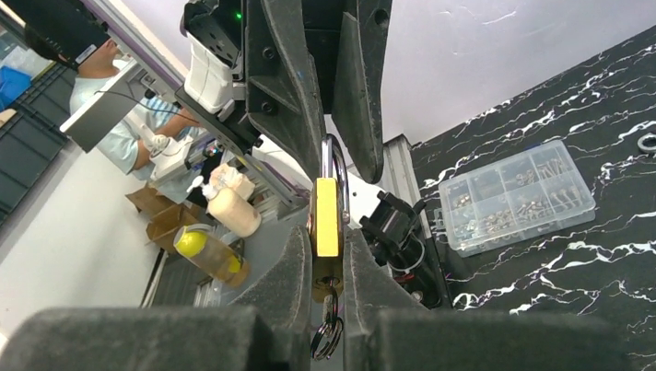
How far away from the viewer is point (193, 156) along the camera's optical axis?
1.404m

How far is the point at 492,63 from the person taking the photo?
0.771 metres

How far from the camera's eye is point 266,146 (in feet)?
1.820

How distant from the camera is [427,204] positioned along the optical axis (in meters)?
0.724

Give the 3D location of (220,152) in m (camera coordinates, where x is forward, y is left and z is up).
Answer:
(1.340, 0.357, 0.111)

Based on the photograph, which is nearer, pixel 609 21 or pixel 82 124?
pixel 609 21

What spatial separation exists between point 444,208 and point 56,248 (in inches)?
87.85

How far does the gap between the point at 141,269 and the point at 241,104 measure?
235.9 cm

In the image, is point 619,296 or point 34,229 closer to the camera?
point 619,296

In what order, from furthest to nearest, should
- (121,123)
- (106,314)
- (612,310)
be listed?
(121,123) → (612,310) → (106,314)

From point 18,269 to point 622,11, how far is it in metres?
2.492

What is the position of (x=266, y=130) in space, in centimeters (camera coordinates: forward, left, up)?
(21.4, 3.2, 3.0)

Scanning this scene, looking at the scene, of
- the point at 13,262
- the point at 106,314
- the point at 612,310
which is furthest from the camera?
the point at 13,262

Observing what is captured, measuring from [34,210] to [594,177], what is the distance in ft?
8.167

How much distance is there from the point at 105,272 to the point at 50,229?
37.5 centimetres

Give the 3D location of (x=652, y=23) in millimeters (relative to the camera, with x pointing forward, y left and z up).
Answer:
(691, -580, 289)

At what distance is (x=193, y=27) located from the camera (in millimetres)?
328

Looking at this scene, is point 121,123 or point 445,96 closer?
point 445,96

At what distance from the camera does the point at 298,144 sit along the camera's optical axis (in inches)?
7.62

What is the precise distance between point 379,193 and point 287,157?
140 millimetres

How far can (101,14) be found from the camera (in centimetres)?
65.1

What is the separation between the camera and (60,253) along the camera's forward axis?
2147mm

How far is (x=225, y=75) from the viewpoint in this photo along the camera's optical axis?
44.5cm
